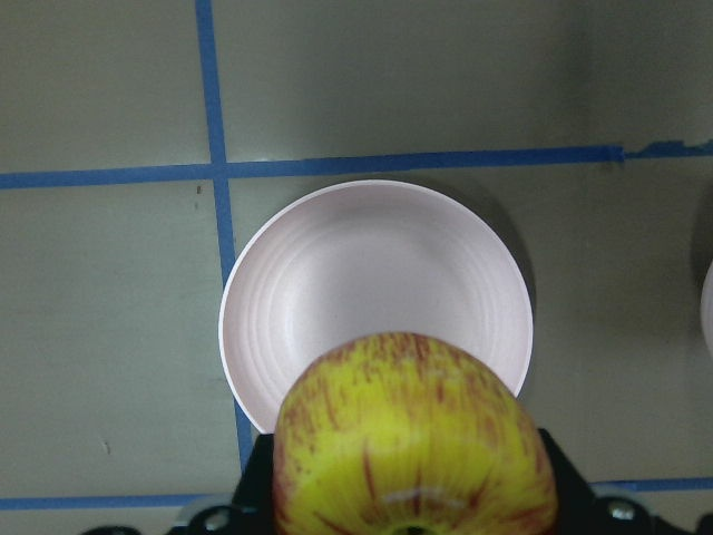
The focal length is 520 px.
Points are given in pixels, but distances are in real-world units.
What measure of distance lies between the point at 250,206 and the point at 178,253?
0.059 metres

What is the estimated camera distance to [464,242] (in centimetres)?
32.9

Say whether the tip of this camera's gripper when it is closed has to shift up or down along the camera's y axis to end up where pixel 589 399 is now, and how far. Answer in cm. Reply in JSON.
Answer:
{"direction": "down", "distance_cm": 3.5}

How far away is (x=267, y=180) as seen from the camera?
33.7cm

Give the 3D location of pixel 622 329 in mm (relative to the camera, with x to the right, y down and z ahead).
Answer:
(178, 43, 351)

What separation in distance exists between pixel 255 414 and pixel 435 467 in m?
0.240

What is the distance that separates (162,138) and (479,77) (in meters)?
0.205

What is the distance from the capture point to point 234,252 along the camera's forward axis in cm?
34.7

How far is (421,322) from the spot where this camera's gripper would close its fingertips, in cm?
19.3

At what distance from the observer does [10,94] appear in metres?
0.328

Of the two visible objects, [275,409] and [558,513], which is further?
[275,409]

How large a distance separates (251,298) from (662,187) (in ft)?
0.905

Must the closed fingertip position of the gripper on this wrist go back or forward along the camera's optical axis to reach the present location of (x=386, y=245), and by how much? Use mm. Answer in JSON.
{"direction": "forward", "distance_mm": 179}

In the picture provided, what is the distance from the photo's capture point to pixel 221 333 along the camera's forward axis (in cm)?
32.8

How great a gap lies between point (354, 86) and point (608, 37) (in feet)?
0.518

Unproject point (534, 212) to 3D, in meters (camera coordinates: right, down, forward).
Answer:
(0.113, -0.035, 0.336)

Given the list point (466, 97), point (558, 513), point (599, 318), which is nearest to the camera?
point (558, 513)

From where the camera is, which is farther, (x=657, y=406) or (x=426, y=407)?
(x=657, y=406)

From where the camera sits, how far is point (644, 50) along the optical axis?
12.40 inches

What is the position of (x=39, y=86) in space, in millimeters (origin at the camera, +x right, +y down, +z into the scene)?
(-205, -115, 327)

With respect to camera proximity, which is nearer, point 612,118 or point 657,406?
point 612,118

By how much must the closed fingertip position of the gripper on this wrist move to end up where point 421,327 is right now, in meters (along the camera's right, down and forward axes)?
(0.029, -0.017, 0.190)

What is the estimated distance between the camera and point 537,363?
35.8 centimetres

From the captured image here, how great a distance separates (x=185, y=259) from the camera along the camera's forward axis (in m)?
0.348

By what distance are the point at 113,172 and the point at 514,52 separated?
26.7 centimetres

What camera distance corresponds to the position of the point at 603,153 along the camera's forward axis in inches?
12.91

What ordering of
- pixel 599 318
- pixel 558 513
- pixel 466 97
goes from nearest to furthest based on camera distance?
1. pixel 558 513
2. pixel 466 97
3. pixel 599 318
